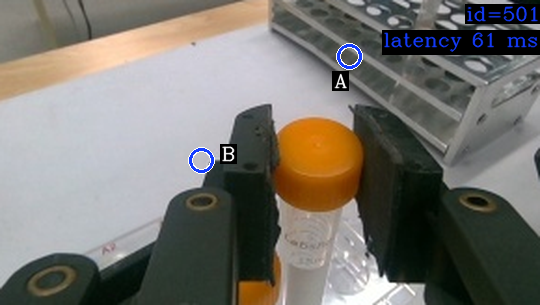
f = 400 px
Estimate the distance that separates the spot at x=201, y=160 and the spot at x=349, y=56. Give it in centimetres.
16.1cm

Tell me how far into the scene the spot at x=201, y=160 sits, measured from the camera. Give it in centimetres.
29.2cm

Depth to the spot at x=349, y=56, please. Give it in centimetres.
35.3cm

